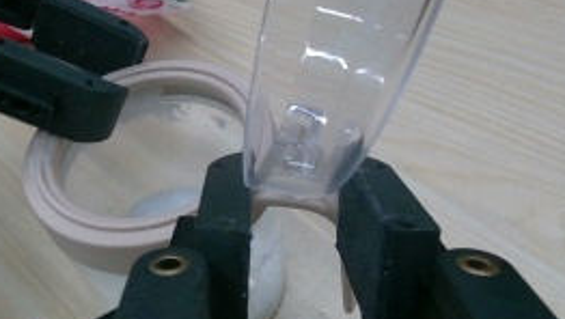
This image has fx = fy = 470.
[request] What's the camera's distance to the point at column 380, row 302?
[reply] 0.078 m
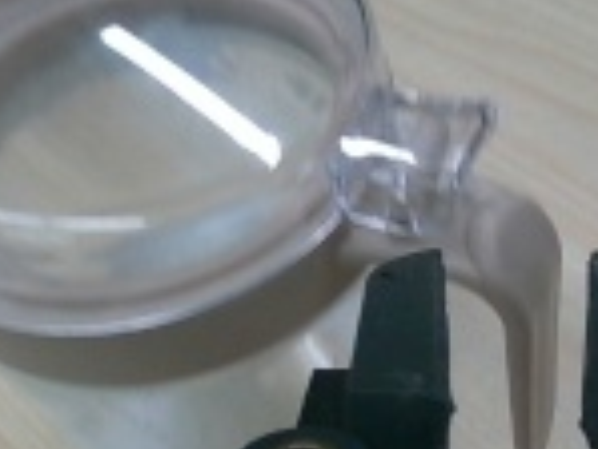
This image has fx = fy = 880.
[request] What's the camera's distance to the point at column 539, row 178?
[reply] 0.239 m
